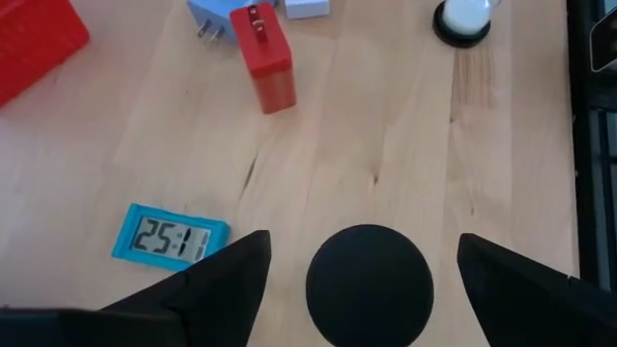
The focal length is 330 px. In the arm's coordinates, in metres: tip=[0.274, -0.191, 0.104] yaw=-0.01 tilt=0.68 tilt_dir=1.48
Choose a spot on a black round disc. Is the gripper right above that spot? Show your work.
Black round disc: pixel (371, 291)
Spot straight below the gripper: (358, 250)
Offset right in the picture ≈ 0.004 m
Offset up in the picture ≈ -0.014 m
Picture right, in the arm's axes = (cos(yaw), sin(yaw)) = (cos(-0.01), sin(-0.01)) = (1.000, -0.010)
Picture up, in the arm's axes = (-sin(yaw), cos(yaw)) = (0.010, 1.000)
Move = offset right × picture right + offset up × picture up = 0.004 × (1.000, -0.010) + (-0.014) × (0.010, 1.000) = (0.004, -0.014) m
Goal = tip + move = (0.274, -0.191) + (0.004, -0.014) = (0.278, -0.205) m
Distance to move = √(0.004² + (-0.014)²) = 0.015 m
Lined up (within 0.02 m)? 0.015 < 0.02, so yes
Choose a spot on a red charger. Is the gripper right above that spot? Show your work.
Red charger: pixel (265, 56)
Spot straight below the gripper: (358, 250)
Offset right in the picture ≈ -0.046 m
Offset up in the picture ≈ 0.120 m
Picture right, in the arm's axes = (cos(yaw), sin(yaw)) = (cos(-0.01), sin(-0.01)) = (1.000, -0.010)
Picture up, in the arm's axes = (-sin(yaw), cos(yaw)) = (0.010, 1.000)
Move = offset right × picture right + offset up × picture up = -0.046 × (1.000, -0.010) + 0.120 × (0.010, 1.000) = (-0.045, 0.120) m
Goal = tip + move = (0.274, -0.191) + (-0.045, 0.120) = (0.229, -0.071) m
Distance to move = √((-0.045)² + 0.120²) = 0.128 m
Lined up (within 0.02 m)? 0.128 ≥ 0.02, so no
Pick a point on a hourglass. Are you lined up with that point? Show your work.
Hourglass: pixel (463, 18)
Spot straight below the gripper: (358, 250)
Offset right in the picture ≈ 0.097 m
Offset up in the picture ≈ 0.190 m
Picture right, in the arm's axes = (cos(yaw), sin(yaw)) = (cos(-0.01), sin(-0.01)) = (1.000, -0.010)
Picture up, in the arm's axes = (-sin(yaw), cos(yaw)) = (0.010, 1.000)
Move = offset right × picture right + offset up × picture up = 0.097 × (1.000, -0.010) + 0.190 × (0.010, 1.000) = (0.099, 0.189) m
Goal = tip + move = (0.274, -0.191) + (0.099, 0.189) = (0.373, -0.002) m
Distance to move = √(0.099² + 0.189²) = 0.213 m
Lined up (within 0.02 m)? 0.213 ≥ 0.02, so no
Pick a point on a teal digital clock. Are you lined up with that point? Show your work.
Teal digital clock: pixel (168, 236)
Spot straight below the gripper: (358, 250)
Offset right in the picture ≈ -0.106 m
Offset up in the picture ≈ 0.021 m
Picture right, in the arm's axes = (cos(yaw), sin(yaw)) = (cos(-0.01), sin(-0.01)) = (1.000, -0.010)
Picture up, in the arm's axes = (-sin(yaw), cos(yaw)) = (0.010, 1.000)
Move = offset right × picture right + offset up × picture up = -0.106 × (1.000, -0.010) + 0.021 × (0.010, 1.000) = (-0.106, 0.022) m
Goal = tip + move = (0.274, -0.191) + (-0.106, 0.022) = (0.168, -0.169) m
Distance to move = √((-0.106)² + 0.022²) = 0.108 m
Lined up (within 0.02 m)? 0.108 ≥ 0.02, so no
